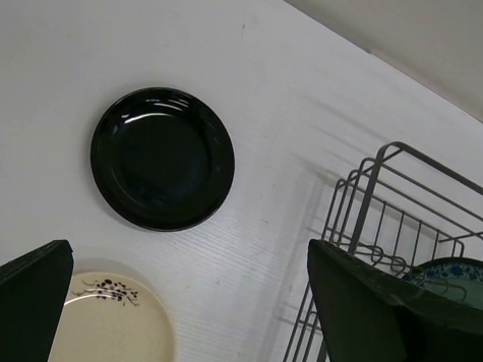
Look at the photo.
[request] Suppose the blue-patterned plate at pixel (469, 281) gets flicked horizontally so it crosses the whole picture before leaving. Does it go right or left? Answer in JSON.
[reply] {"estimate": "left"}
[request] If the gripper is at the image centre, which way, right or left, must it move in the image to reach the blue-patterned plate at pixel (469, 281)? Answer in JSON.
[reply] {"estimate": "right"}
